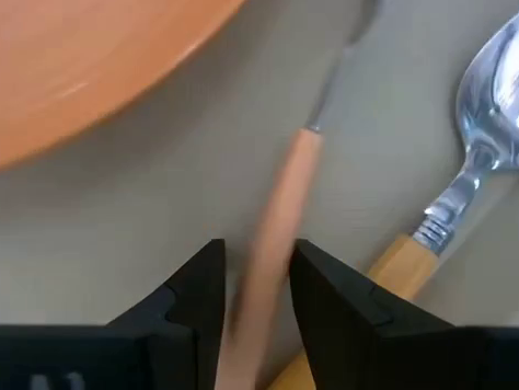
**Question:** Report the horizontal and vertical correction that brings the gripper in line with the fork at (x=291, y=183).
**Answer:** Right: 1 centimeter / up: 2 centimeters.

**Question:** Need to align with the spoon at (x=516, y=84): what's my horizontal and vertical correction?
**Answer:** Right: 8 centimeters / up: 5 centimeters.

